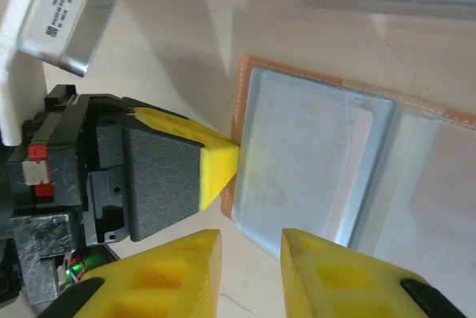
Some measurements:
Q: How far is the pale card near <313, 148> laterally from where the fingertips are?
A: Approximately 2.8 cm right.
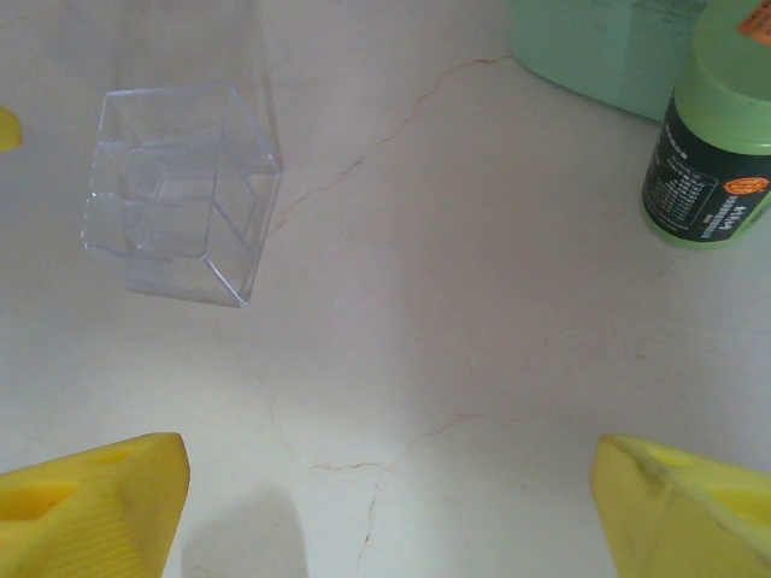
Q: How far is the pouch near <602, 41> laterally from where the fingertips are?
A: Approximately 9.6 cm right.
